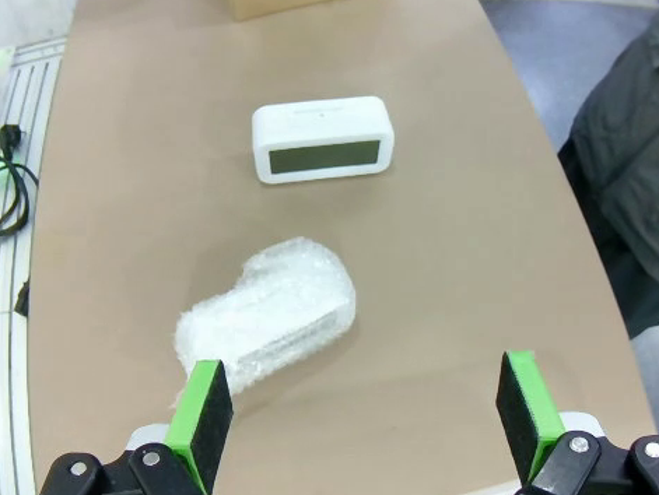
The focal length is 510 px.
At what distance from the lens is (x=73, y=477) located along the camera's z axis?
8.5 cm

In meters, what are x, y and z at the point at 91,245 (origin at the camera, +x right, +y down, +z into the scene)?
(-0.246, 0.000, 0.489)

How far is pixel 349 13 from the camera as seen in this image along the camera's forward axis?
642mm

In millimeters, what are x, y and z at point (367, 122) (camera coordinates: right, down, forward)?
(35, -118, 472)

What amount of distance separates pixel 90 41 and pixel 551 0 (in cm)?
216.0

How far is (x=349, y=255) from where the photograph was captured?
0.493m

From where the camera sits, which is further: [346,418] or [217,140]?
[217,140]

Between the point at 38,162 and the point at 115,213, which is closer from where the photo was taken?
the point at 115,213

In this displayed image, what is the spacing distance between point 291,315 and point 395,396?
0.129m

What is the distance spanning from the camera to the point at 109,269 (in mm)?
480

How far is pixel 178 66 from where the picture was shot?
59.5 cm

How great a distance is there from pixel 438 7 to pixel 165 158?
0.428 meters

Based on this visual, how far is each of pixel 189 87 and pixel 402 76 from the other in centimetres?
25.9

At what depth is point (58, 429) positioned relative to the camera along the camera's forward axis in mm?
409

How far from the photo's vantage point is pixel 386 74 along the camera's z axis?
59.4 cm

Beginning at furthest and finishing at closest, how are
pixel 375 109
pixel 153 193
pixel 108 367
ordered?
pixel 153 193 > pixel 375 109 > pixel 108 367

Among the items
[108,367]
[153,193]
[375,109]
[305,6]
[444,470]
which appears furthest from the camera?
[305,6]

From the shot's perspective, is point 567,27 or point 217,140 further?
point 567,27

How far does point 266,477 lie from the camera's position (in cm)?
40.3

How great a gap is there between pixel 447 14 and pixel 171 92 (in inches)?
15.31

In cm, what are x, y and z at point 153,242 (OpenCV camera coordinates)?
(-17.7, -0.4, 49.3)

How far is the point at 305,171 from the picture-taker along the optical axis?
0.508m
